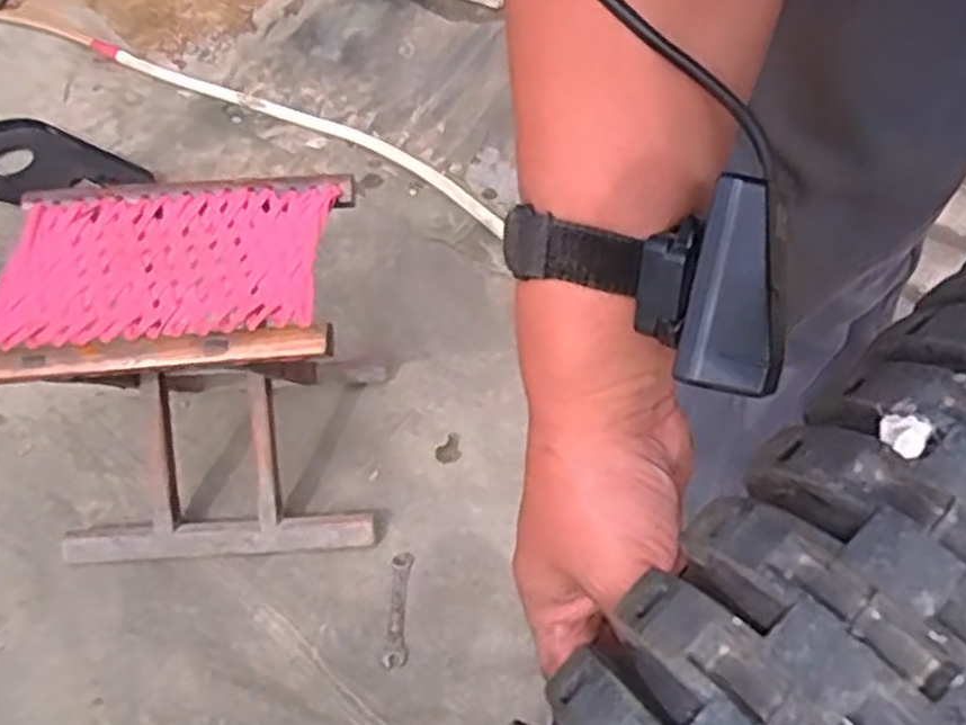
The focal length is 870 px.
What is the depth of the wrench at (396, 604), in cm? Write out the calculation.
Opposite edges: (405, 552), (392, 669)
Actual size parallel to the image plane ~ 11.3 cm
Apparent size = sqrt((405 - 392)**2 + (669 - 552)**2) = 118 px
Distance = focal length * actual size / apparent size = 870 * 11.3 / 118 = 83.3 cm
